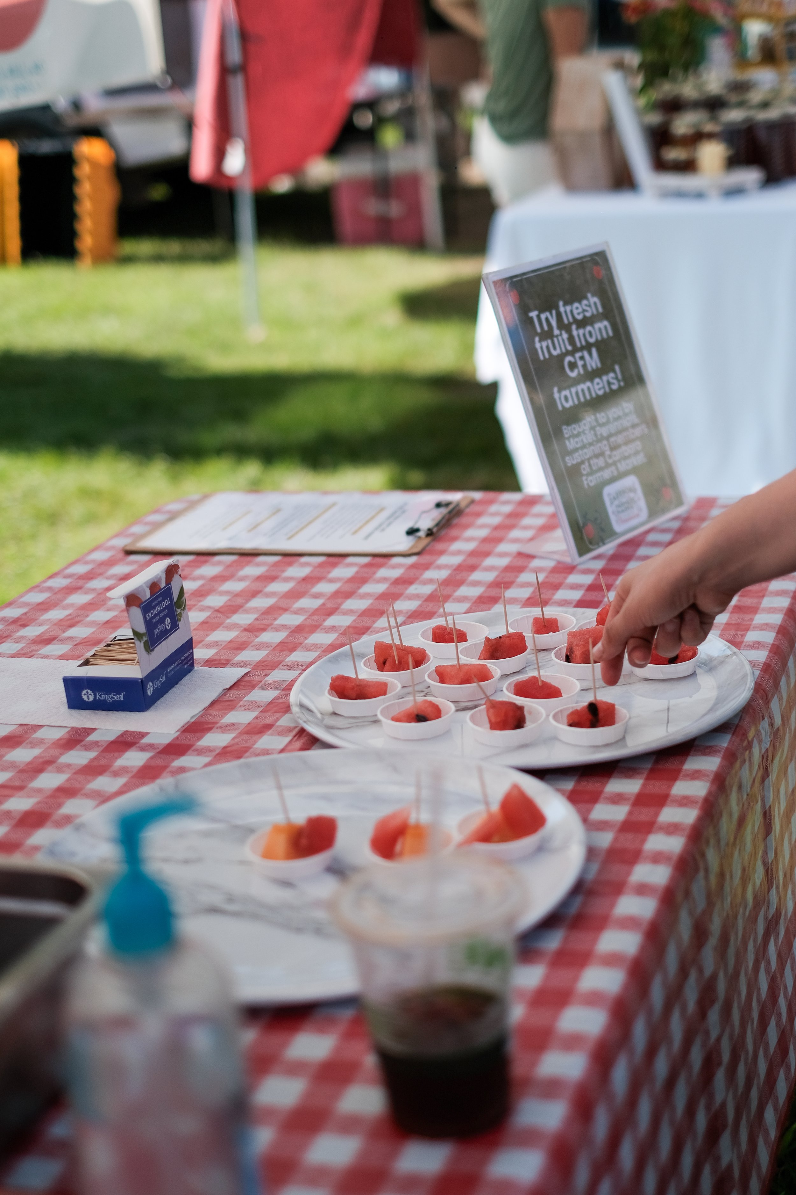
What's the depth to the white marble serving platter located at x=297, y=916? approximately 117 cm
Between the dark drink in cup located at x=437, y=984 and the toothpick box, what's closest to the camera? the dark drink in cup
distance from camera to pixel x=300, y=857? approximately 120 cm
Which sits further from the lens, pixel x=323, y=771 or pixel x=80, y=1006? pixel x=323, y=771
